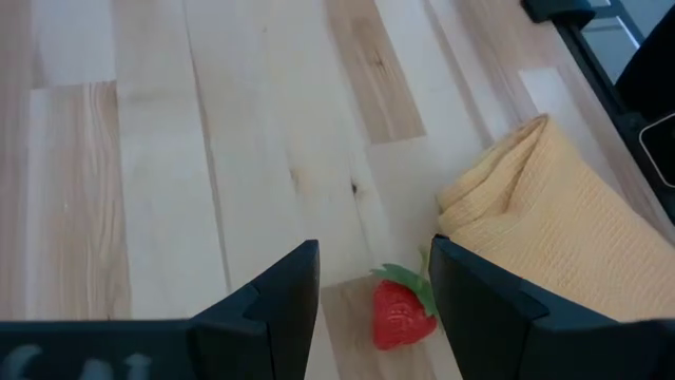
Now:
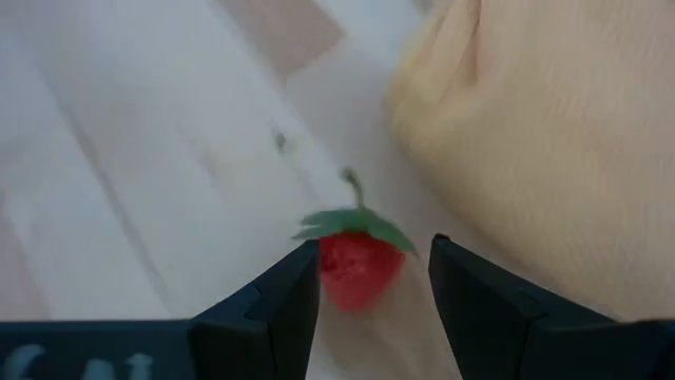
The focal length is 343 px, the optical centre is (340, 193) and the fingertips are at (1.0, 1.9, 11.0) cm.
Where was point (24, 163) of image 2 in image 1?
[148, 111]
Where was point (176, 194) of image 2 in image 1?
[261, 193]
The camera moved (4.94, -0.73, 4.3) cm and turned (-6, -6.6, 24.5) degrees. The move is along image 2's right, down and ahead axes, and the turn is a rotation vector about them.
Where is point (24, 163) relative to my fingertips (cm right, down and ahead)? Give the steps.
Same point in image 1: (148, 111)
Lens distortion: small
Corrected for the turn = (148, 111) rotated by (6, 6.6, -24.5) degrees = (170, 156)
Disparity in x = 170 − 24 = 146 px
Pixels from centre = 170 − 340 = -170 px
Depth = (focal length × move right − pixels from centre × move ahead) ÷ disparity = (343 × 4.94 − (-170) × 4.3) ÷ 146 = (1694.42 − (-731)) ÷ 146 = 2425.42 ÷ 146 = 16.6 cm
Right of the camera ≈ -15.5 cm
Down from the camera ≈ -1.5 cm
From the fingertips = (right, down, depth) − fingertips = (-15.5, -1.5, 16.6) − (1.0, 1.9, 11.0) = (-16.5, -3.4, 5.6) cm
Is that point where the fingertips would close? no
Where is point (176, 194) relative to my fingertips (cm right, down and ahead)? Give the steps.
Same point in image 1: (261, 193)
Lens distortion: small
Corrected for the turn = (261, 193) rotated by (6, 6.6, -24.5) degrees = (300, 182)
Disparity in x = 300 − 176 = 124 px
Pixels from centre = 300 − 340 = -40 px
Depth = (focal length × move right − pixels from centre × move ahead) ÷ disparity = (343 × 4.94 − (-40) × 4.3) ÷ 124 = (1694.42 − (-172)) ÷ 124 = 1866.42 ÷ 124 = 15.1 cm
Right of the camera = (x − centre x) × depth ÷ focal length = (176 − 340) × 15.1 ÷ 343 = -7.2 cm
Down from the camera = (y − centre y) × depth ÷ focal length = (194 − 193) × 15.1 ÷ 343 = 0.0 cm
From the fingertips = (right, down, depth) − fingertips = (-7.2, 0.0, 15.1) − (1.0, 1.9, 11.0) = (-8.2, -1.9, 4.1) cm
Is that point where the fingertips would close? no
